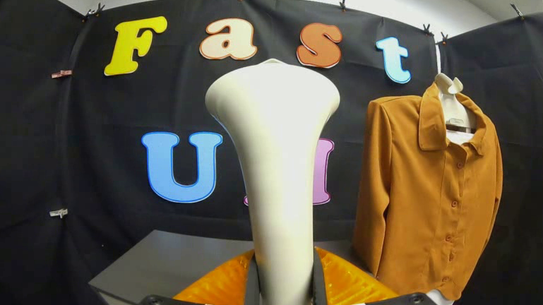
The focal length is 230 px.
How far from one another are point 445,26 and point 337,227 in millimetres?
1647

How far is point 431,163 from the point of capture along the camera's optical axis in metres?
0.38

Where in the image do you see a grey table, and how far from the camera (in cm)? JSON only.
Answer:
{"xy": [162, 268], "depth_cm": 36.7}

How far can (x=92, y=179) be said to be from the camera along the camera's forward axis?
760 mm

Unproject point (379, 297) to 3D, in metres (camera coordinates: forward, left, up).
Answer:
(0.071, -0.044, -0.071)

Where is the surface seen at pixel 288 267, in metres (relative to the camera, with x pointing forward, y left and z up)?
(0.102, -0.008, -0.066)

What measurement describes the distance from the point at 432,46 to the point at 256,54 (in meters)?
1.09

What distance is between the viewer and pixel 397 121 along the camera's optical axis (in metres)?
0.38

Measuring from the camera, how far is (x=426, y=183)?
1.226 ft

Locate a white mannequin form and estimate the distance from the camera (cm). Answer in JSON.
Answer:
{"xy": [452, 106], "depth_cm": 39.2}

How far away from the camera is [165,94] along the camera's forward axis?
0.80m

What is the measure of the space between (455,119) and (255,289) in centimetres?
52.9

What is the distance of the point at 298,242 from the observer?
0.352 ft

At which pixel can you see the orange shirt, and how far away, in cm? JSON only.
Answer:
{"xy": [431, 198], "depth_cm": 37.3}

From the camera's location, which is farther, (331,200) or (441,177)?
(331,200)

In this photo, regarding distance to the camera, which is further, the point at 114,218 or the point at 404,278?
the point at 114,218

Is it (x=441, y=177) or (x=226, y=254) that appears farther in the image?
(x=226, y=254)

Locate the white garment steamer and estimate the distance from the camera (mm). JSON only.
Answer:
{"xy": [277, 169], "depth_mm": 111}

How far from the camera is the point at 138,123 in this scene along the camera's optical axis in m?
0.79

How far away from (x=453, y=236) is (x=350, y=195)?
1.746 feet

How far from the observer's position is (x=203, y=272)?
1.245 feet
